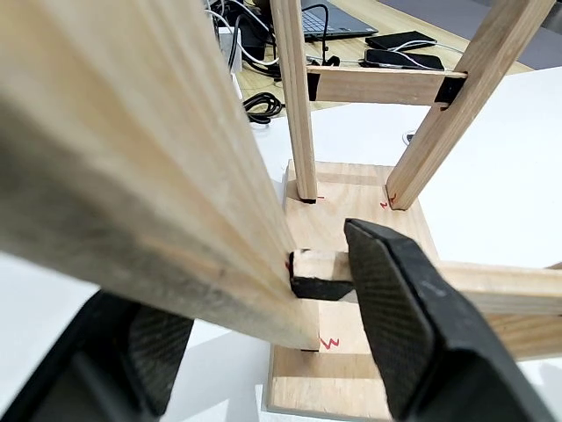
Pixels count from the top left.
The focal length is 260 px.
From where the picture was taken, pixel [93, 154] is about 3.4 cm away.
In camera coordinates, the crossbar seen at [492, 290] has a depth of 9.3 cm.
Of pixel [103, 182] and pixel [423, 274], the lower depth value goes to pixel [103, 182].
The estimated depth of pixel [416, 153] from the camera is 23.3 cm.
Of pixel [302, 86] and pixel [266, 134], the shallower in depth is pixel [302, 86].
